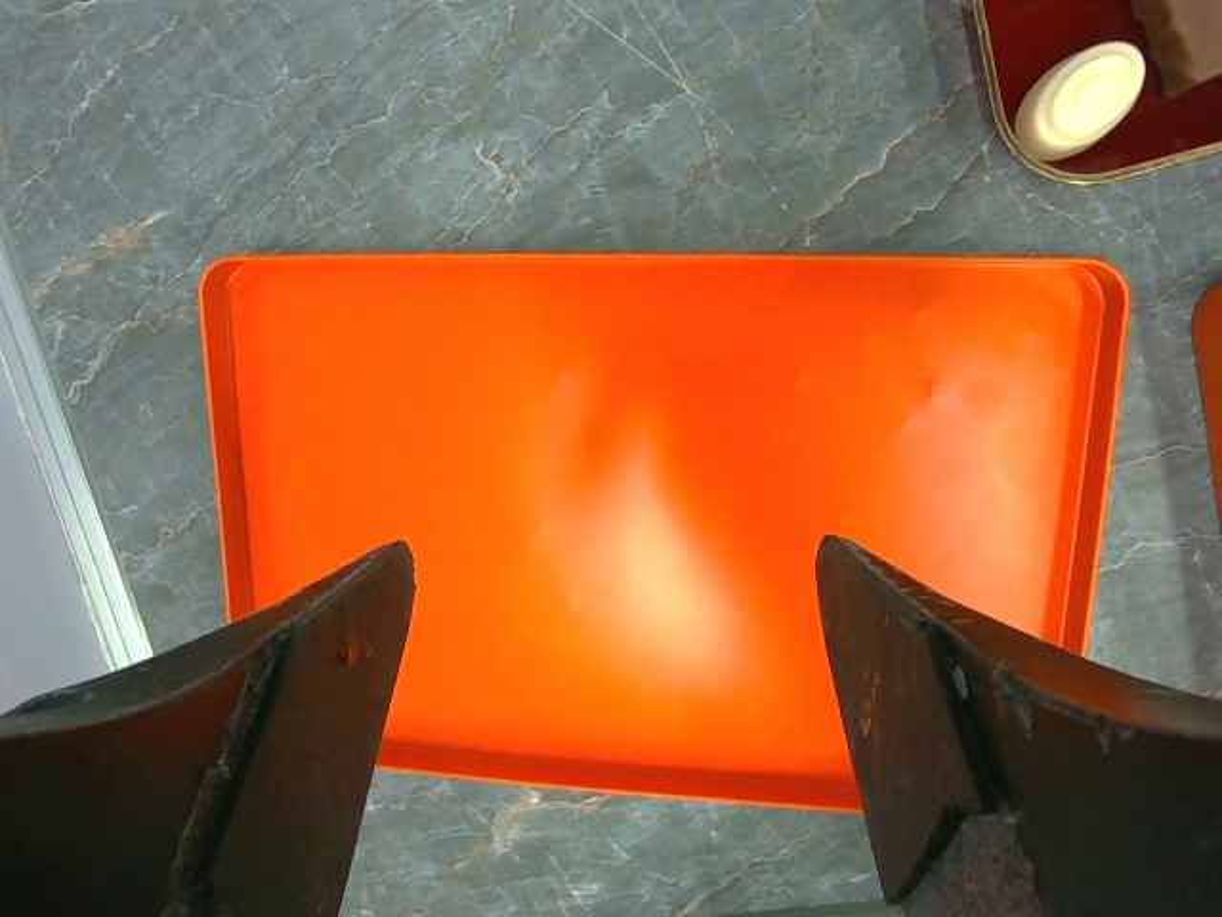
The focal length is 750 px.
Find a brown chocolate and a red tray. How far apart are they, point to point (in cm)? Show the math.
Brown chocolate: pixel (1186, 39), depth ≈ 21.6 cm
Red tray: pixel (613, 447), depth ≈ 27.9 cm
Gap across the image ≈ 20.4 cm
Depth gap = 27.9 − 21.6 = 6.3 cm
Straight-line distance = √(gap across the image² + depth gap²) = √(20.4² + 6.3²) = 21.4 cm
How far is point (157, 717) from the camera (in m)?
0.067
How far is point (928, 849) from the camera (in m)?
0.095
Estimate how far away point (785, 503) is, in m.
0.274
